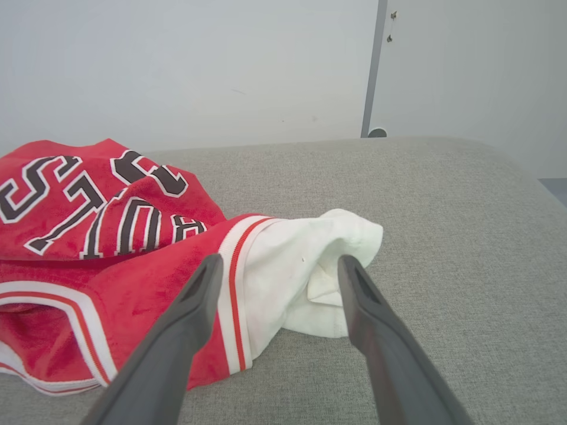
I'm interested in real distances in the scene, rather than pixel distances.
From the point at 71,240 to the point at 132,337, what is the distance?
0.08 meters

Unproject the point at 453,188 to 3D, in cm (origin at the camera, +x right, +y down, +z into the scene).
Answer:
(19.2, -2.7, 33.3)

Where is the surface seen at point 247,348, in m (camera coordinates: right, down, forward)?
(-0.023, 0.086, 0.185)

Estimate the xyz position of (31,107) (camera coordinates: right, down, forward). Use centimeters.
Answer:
(-48.4, -20.3, 54.0)

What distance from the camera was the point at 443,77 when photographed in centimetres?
60.7

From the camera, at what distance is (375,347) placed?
0.07 meters

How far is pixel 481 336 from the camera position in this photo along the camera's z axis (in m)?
0.21

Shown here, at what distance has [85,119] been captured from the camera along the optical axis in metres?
0.57

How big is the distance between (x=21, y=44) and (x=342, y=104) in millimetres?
578

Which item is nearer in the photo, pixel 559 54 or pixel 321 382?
pixel 321 382

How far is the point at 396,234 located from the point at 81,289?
256mm

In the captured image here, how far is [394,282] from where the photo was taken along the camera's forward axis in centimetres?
23.9

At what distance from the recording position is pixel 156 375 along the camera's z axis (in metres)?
0.06

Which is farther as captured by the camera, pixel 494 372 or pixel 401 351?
pixel 494 372

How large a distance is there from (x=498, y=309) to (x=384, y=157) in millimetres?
219

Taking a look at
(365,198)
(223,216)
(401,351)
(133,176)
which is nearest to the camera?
(401,351)

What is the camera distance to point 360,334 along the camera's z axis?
85 millimetres

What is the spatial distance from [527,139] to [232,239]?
83.9 centimetres

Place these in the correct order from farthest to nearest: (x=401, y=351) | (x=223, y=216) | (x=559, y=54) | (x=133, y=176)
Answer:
(x=559, y=54), (x=223, y=216), (x=133, y=176), (x=401, y=351)

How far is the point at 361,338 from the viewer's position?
3.33 inches

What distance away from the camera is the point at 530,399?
0.18m

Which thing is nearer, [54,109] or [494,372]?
[494,372]

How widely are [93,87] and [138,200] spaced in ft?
1.50
